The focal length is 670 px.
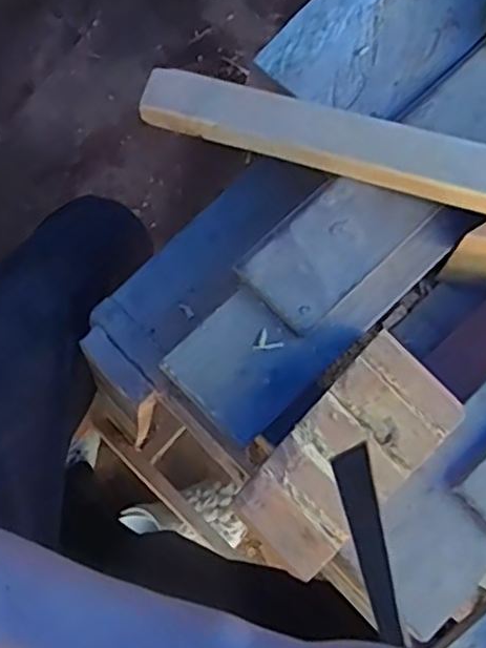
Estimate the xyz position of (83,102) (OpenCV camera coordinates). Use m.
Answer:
(-0.299, -0.413, 1.228)

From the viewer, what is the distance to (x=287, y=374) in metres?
0.452

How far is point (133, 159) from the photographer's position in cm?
120.6

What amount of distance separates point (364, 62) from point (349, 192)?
114mm

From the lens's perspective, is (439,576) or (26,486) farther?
(26,486)

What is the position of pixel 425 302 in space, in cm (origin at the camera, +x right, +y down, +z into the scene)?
(13.8, -1.6, 54.6)

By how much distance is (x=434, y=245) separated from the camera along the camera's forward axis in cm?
48.9

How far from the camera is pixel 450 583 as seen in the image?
43.4 centimetres

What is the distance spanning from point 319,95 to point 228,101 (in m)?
0.077

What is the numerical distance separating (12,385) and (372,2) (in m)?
0.404

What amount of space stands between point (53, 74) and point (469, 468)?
1.082 m

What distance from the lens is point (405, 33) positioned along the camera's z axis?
532 millimetres

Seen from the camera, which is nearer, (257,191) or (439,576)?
(439,576)

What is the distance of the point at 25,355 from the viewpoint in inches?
20.12

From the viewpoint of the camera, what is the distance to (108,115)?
123.4cm

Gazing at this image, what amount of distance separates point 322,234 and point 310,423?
13.4 cm

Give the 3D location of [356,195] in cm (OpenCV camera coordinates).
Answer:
(7.6, -8.8, 48.3)

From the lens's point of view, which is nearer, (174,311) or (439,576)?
(439,576)

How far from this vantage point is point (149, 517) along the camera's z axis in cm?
99.9

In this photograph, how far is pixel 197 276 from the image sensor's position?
52.3 cm
